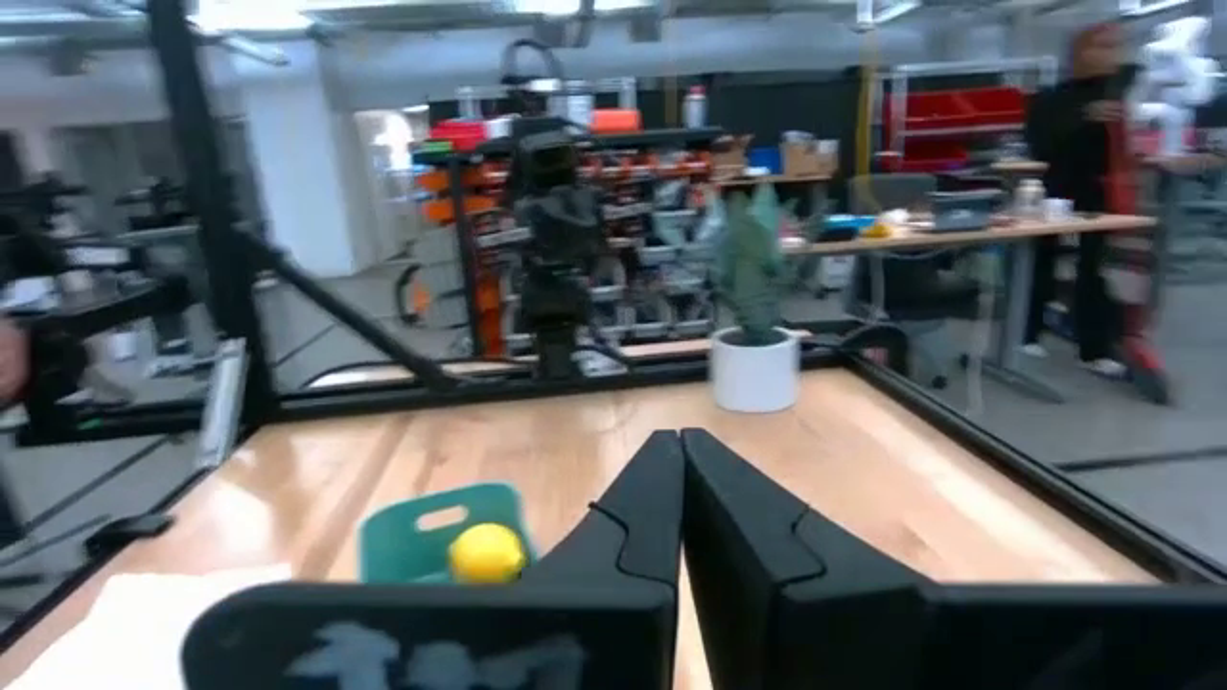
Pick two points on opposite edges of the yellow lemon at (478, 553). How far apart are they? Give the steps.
Real size ≈ 4.8 cm
Opposite edges: (449, 553), (524, 553)
Apparent size = 524 - 449 = 75 px
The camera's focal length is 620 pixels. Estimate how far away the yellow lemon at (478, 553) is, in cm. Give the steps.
Depth = focal length × real size / apparent size = 620 × 4.8 / 75 = 39.7 cm
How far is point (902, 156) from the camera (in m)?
3.990
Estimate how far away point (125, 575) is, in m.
0.459
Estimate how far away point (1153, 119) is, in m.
2.843
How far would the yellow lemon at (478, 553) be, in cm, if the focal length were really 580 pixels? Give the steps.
Depth = focal length × real size / apparent size = 580 × 4.8 / 75 = 37.1 cm
